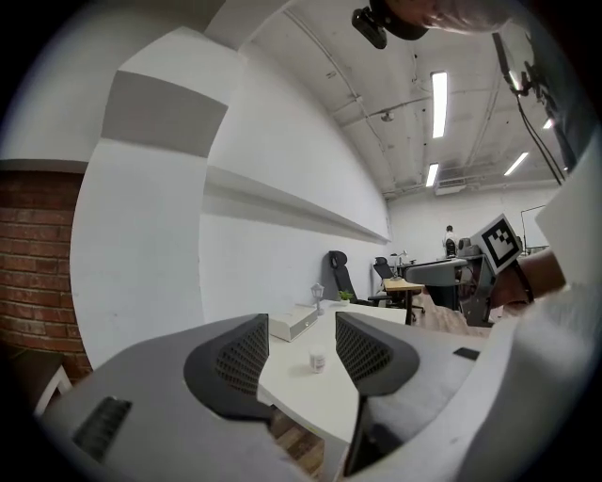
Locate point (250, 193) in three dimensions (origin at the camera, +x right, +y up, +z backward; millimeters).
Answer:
(-301, 282, -775)

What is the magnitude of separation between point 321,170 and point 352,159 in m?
1.27

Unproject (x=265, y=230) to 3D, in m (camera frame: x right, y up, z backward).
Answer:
(-0.226, 0.072, -0.856)

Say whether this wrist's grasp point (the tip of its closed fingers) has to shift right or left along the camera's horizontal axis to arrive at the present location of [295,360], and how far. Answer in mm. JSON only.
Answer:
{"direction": "left", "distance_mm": 31}

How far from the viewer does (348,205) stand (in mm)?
1527

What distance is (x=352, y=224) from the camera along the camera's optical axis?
5.716 ft

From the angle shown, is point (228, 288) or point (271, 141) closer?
point (228, 288)

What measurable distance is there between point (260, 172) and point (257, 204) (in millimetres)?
213

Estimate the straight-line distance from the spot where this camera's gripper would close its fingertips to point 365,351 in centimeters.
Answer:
5.2

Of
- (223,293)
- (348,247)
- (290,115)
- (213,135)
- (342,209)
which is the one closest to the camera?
(213,135)

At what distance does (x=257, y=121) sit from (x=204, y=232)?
68.9cm

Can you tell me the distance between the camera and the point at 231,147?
0.54 m

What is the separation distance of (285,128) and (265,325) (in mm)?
1156

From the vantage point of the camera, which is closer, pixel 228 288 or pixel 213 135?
pixel 213 135

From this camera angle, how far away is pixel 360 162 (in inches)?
96.11

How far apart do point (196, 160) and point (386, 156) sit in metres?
3.46

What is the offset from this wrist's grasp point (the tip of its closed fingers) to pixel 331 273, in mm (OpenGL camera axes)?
(289, -269, -1292)

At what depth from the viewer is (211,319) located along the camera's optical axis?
0.54 metres

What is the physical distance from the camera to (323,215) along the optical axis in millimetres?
1298

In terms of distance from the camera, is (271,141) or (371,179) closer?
(271,141)

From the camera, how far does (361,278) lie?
6.943 feet

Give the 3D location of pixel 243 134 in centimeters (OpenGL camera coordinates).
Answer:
(-30.2, 55.0, -59.0)

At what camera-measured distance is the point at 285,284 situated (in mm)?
928

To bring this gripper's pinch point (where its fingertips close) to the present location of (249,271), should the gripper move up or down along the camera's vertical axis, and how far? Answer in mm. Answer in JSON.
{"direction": "down", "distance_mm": 110}

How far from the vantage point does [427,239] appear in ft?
11.91

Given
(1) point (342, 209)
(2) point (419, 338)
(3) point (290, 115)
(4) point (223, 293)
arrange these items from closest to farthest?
(2) point (419, 338), (4) point (223, 293), (3) point (290, 115), (1) point (342, 209)

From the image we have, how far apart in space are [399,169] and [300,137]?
3.59 meters
